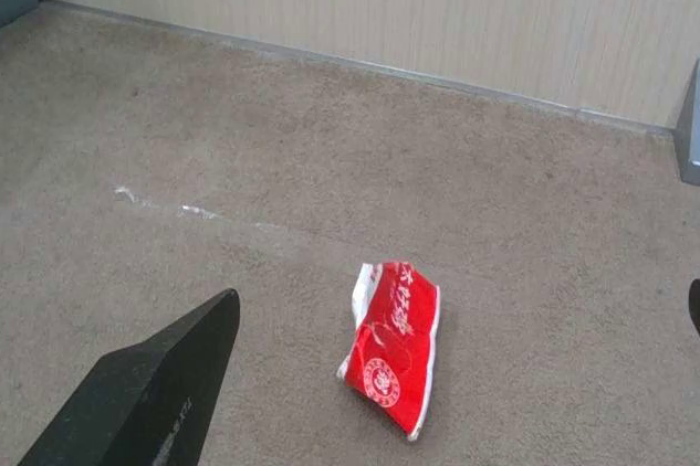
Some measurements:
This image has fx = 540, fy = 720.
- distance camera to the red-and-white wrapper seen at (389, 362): 523 millimeters
